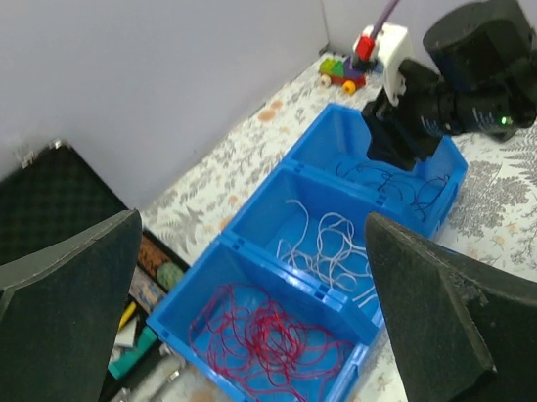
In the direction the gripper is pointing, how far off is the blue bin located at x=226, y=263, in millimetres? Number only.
175
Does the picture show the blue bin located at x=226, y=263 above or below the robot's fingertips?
below
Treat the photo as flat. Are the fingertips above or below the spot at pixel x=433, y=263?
above
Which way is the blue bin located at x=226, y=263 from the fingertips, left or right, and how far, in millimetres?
43 to the left
